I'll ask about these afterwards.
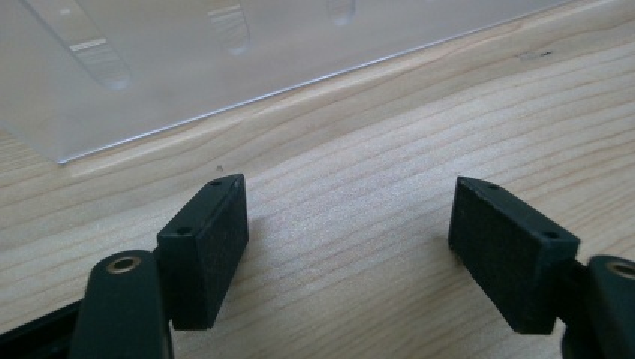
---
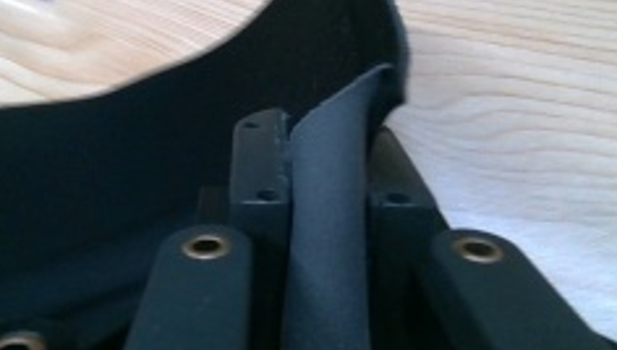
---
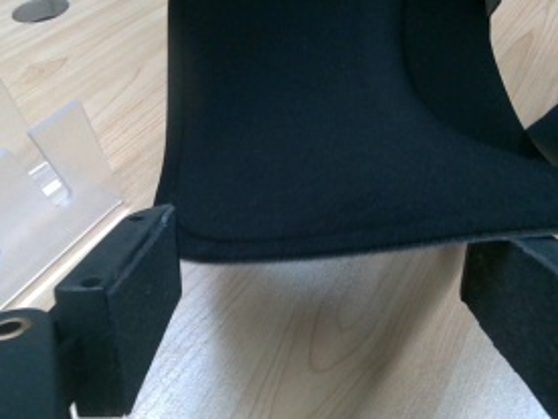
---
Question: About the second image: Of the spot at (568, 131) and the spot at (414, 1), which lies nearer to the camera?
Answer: the spot at (568, 131)

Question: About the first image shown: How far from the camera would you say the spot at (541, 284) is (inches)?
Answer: 3.0 inches

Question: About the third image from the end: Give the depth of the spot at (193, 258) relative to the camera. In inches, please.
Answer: 2.8 inches

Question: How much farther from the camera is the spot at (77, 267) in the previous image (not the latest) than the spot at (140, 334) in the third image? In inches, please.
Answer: 3.6 inches

